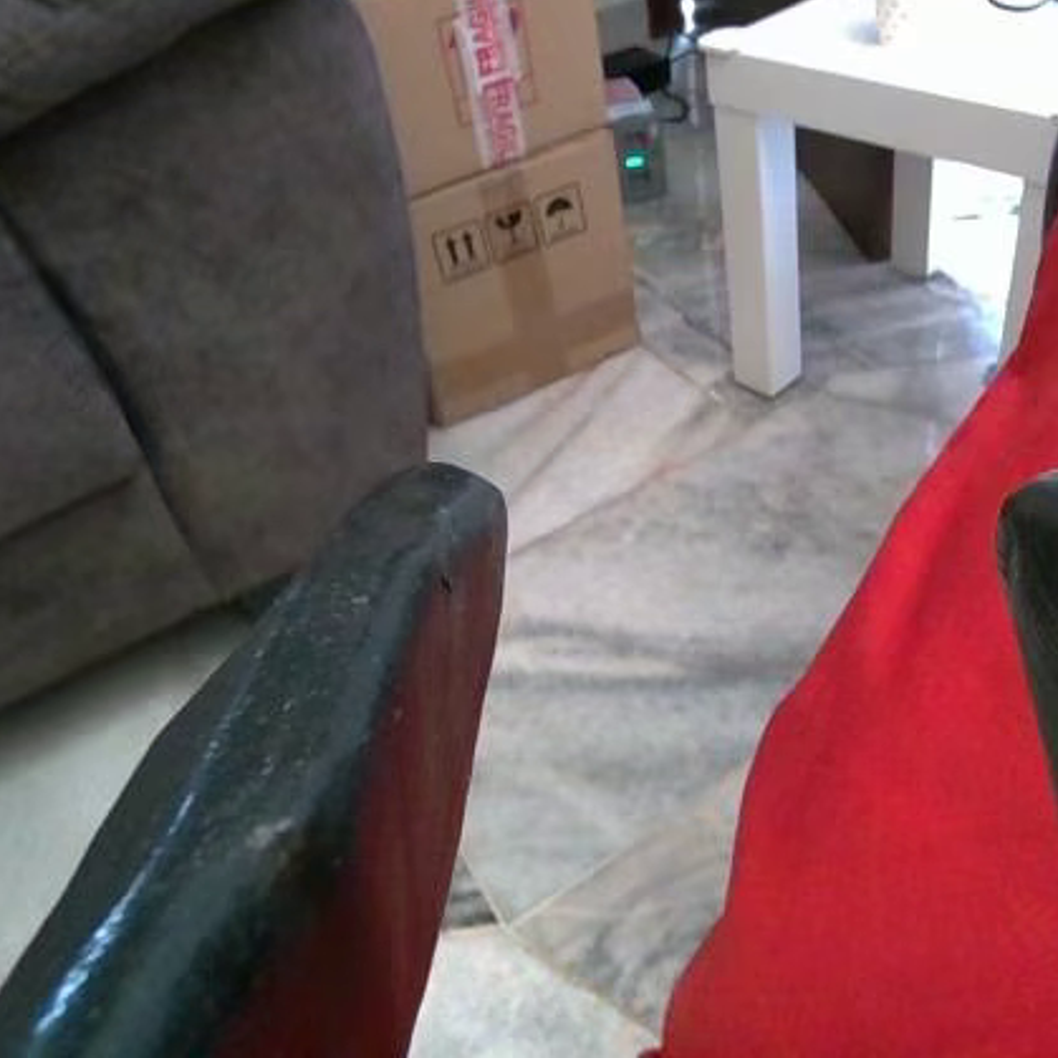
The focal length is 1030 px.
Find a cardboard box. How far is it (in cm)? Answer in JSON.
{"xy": [526, 276], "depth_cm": 95.8}
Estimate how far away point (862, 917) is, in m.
0.315
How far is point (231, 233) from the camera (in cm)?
60.7
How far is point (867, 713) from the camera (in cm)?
33.2
